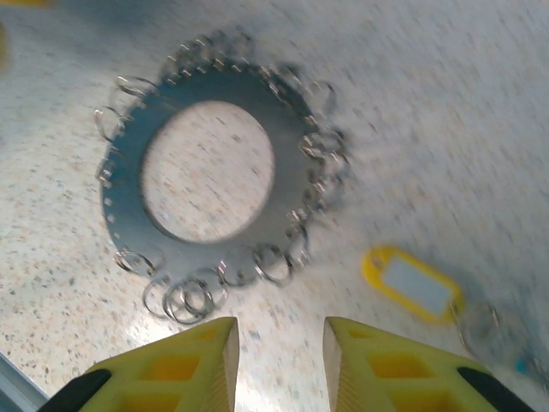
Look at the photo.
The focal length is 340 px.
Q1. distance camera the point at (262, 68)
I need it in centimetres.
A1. 20.4 centimetres

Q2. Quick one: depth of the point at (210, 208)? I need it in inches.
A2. 7.7 inches

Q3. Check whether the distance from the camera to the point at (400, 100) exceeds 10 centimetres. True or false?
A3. true

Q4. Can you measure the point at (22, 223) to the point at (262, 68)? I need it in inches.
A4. 7.6 inches

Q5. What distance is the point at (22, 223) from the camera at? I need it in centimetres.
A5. 23.0 centimetres

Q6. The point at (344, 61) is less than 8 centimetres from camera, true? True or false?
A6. false

